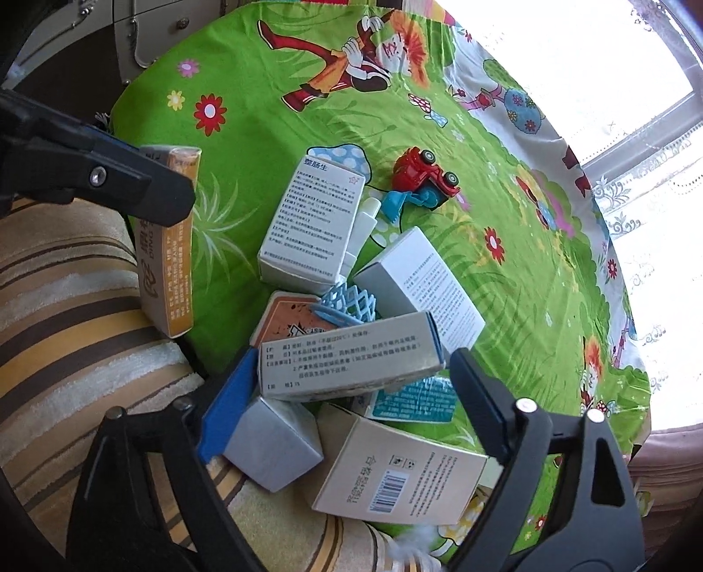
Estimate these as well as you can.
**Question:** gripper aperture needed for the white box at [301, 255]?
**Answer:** 0.039 m

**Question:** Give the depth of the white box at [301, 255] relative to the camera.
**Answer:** 0.125 m

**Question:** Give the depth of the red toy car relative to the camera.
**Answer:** 0.197 m

